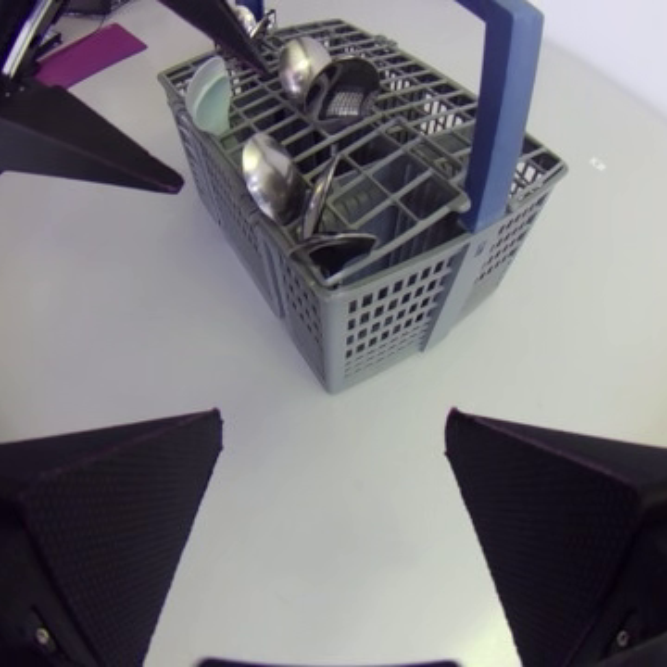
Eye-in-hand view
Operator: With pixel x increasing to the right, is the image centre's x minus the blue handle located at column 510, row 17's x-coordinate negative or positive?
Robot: negative
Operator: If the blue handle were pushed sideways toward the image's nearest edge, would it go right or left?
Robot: right
